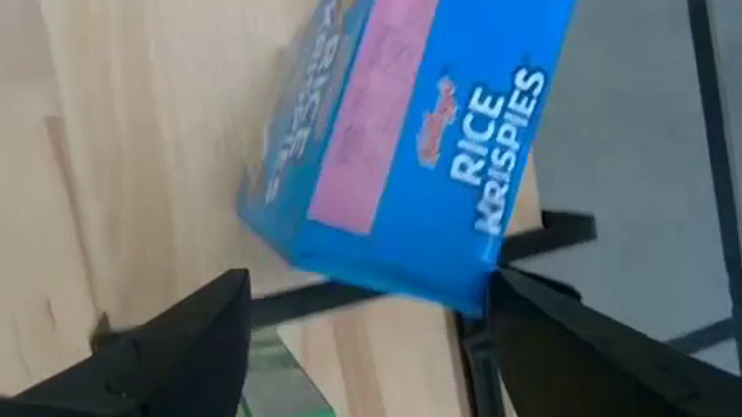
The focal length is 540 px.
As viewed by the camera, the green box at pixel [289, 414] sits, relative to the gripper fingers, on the left.
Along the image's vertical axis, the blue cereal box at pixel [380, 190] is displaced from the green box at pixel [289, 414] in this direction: up.
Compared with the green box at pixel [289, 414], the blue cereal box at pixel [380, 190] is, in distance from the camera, closer.
